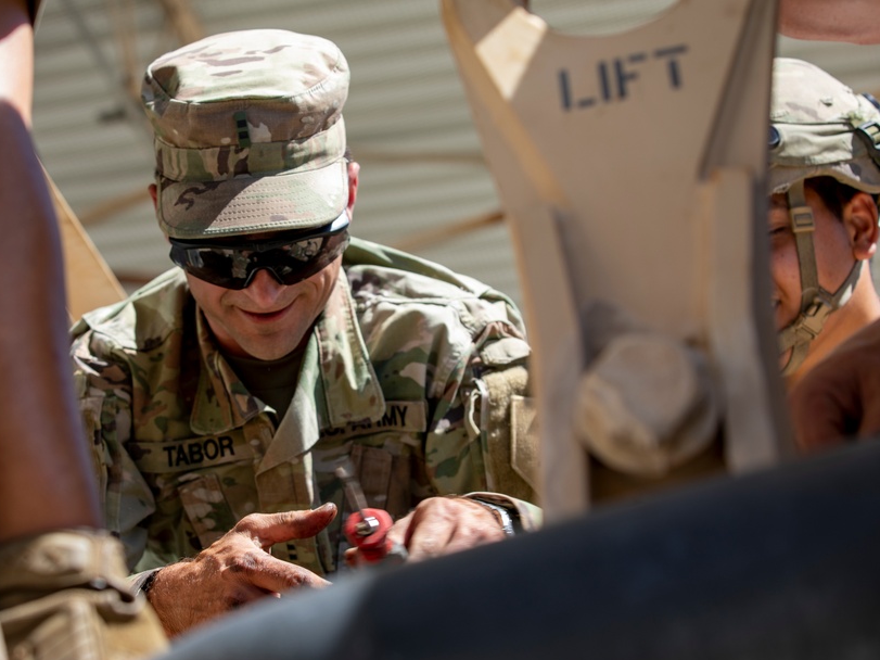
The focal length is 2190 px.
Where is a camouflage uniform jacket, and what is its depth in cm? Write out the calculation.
Position in the image: (330, 419)
Opposite edges: (96, 452), (528, 351)
Apparent span = √((528 - 96)² + (452 - 351)²) = 444 px
Actual span ≈ 40.9 cm
Distance from the camera = focal length × actual span / apparent span = 2190 × 40.9 / 444 = 201.7 cm
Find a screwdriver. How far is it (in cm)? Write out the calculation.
Position in the image: (368, 524)
Opposite edges: (338, 467), (385, 558)
Apparent span = √((385 - 338)² + (558 - 467)²) = 102 px
Actual span ≈ 6.7 cm
Distance from the camera = focal length × actual span / apparent span = 2190 × 6.7 / 102 = 143.9 cm
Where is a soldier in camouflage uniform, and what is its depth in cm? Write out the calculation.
Position in the image: (290, 352)
Opposite edges: (229, 35), (329, 573)
Apparent span = √((329 - 229)² + (573 - 35)²) = 547 px
Actual span ≈ 49.7 cm
Distance from the camera = focal length × actual span / apparent span = 2190 × 49.7 / 547 = 199.0 cm
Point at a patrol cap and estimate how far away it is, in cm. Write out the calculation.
Position in the image: (249, 134)
Opposite edges: (194, 238), (301, 34)
Apparent span = √((301 - 194)² + (238 - 34)²) = 230 px
Actual span ≈ 20.2 cm
Distance from the camera = focal length × actual span / apparent span = 2190 × 20.2 / 230 = 192.3 cm
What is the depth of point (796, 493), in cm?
109.8
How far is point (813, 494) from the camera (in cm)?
109.8
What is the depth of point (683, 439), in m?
1.153
